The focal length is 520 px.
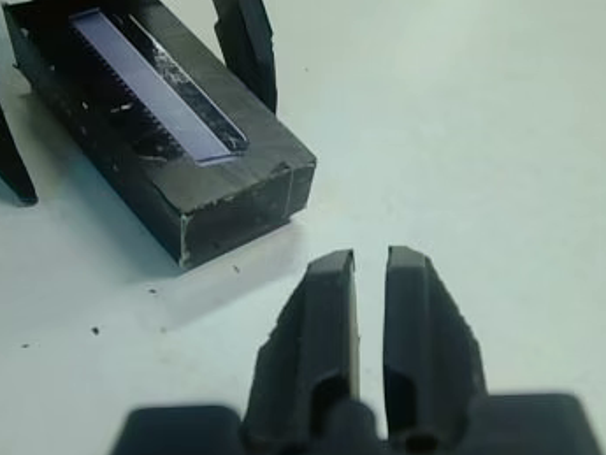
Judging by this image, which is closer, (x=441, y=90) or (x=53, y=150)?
(x=53, y=150)

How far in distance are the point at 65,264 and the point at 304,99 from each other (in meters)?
0.14

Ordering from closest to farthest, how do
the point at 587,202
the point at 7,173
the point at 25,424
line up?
the point at 25,424
the point at 7,173
the point at 587,202

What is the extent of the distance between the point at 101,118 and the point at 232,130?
4.1 centimetres

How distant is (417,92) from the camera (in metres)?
0.29

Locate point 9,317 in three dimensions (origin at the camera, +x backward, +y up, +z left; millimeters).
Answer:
(-157, -26, 83)

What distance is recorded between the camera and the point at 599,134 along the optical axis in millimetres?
301

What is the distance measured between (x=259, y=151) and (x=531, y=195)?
142 millimetres

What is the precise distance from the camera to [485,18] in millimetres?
367

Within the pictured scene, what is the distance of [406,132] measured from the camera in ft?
0.85

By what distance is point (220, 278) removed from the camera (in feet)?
0.59

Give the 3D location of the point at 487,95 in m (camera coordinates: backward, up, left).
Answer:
(-0.300, 0.076, -0.106)

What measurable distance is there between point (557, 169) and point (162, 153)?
0.20 meters

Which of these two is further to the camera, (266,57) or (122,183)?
(266,57)

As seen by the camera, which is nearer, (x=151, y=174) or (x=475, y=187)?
(x=151, y=174)

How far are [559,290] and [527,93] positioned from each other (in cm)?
15.2

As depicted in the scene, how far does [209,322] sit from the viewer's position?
16.9 centimetres

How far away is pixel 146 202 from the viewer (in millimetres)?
179

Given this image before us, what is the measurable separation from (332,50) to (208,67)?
0.347 feet

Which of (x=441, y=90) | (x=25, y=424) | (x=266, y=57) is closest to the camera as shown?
(x=25, y=424)

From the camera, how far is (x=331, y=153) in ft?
0.78

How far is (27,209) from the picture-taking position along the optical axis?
0.602 feet

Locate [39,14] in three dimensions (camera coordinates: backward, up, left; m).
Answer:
(-0.207, 0.075, 0.093)
